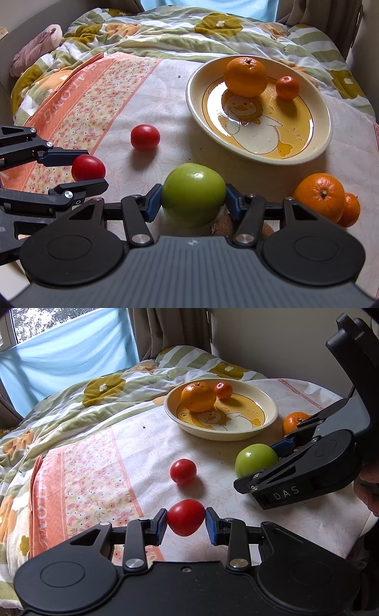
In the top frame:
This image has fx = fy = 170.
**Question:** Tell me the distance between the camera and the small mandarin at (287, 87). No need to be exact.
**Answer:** 22 centimetres.

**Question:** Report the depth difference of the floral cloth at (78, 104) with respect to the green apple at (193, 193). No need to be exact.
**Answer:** 15 centimetres.

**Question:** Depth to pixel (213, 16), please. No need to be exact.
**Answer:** 79 centimetres.

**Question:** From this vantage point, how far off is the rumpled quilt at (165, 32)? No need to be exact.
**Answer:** 79 centimetres.

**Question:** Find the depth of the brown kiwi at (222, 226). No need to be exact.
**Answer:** 11 centimetres.

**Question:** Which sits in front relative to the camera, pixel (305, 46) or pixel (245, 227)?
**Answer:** Pixel (245, 227).

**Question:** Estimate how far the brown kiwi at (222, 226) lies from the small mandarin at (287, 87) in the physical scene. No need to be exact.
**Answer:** 21 centimetres.

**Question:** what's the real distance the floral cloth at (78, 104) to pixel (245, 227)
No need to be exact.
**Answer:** 32 centimetres.

